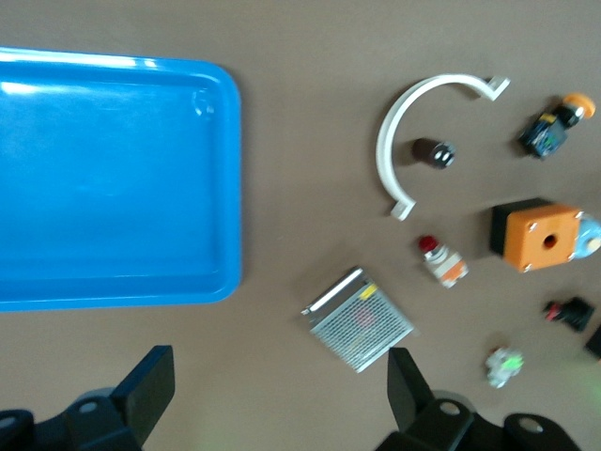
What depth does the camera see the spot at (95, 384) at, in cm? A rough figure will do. 48 cm
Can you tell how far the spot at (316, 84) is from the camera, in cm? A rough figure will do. 40 cm
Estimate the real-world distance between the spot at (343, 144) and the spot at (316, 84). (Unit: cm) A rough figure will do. 7 cm
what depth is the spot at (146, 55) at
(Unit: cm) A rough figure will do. 36 cm
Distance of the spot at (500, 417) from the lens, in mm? 668 mm
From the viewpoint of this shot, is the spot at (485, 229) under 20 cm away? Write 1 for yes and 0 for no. 0
